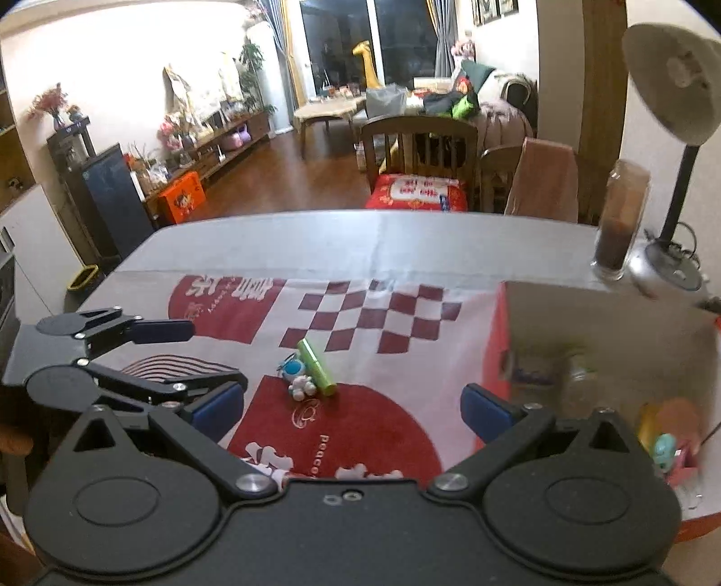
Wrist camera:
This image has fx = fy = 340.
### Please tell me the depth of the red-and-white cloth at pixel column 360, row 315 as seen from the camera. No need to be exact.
41 cm.

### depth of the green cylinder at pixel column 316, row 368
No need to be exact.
35 cm or so.

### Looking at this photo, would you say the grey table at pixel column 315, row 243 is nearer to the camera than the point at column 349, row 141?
yes

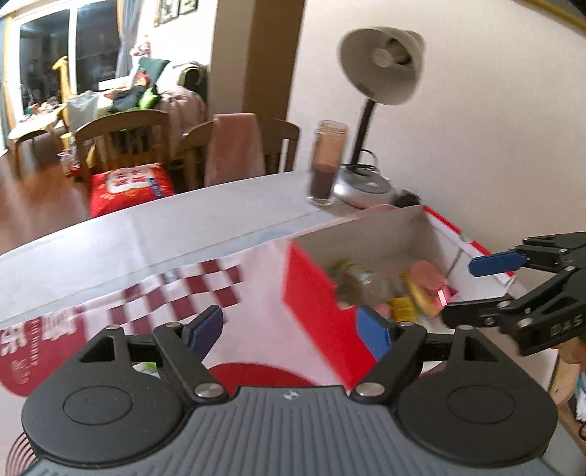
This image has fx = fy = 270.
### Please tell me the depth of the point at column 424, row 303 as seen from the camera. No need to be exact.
35 cm.

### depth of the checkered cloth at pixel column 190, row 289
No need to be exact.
36 cm or so.

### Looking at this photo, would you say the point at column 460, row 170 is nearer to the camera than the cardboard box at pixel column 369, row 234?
no

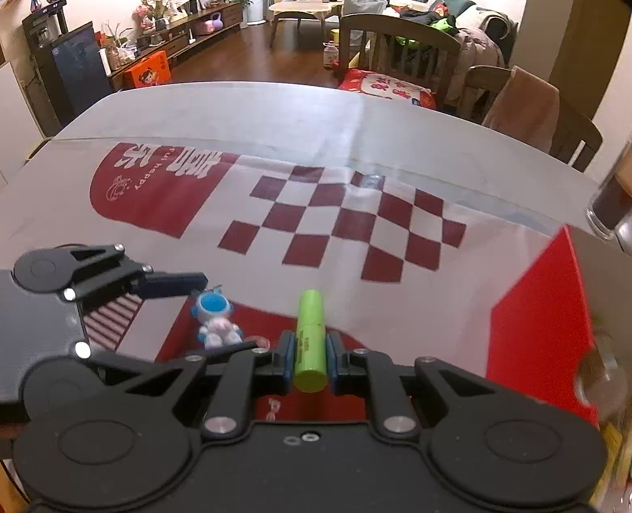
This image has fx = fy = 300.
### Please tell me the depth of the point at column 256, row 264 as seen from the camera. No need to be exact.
24 cm.

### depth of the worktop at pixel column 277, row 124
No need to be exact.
37 cm or so.

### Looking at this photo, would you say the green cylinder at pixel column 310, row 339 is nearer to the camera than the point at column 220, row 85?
yes

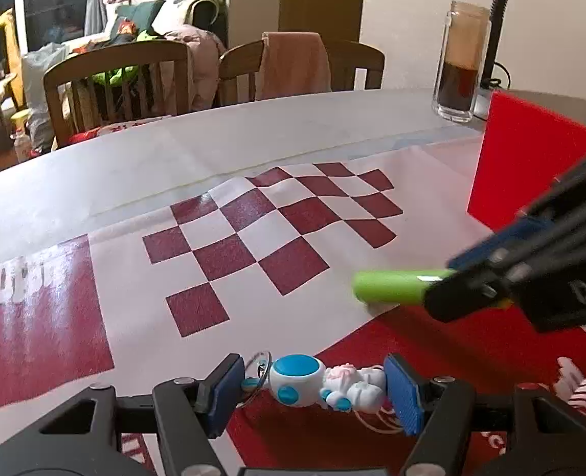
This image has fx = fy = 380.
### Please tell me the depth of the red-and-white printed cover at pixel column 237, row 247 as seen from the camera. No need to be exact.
25 cm.

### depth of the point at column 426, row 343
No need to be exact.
18 cm or so.

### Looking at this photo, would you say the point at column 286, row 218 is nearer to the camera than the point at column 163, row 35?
yes

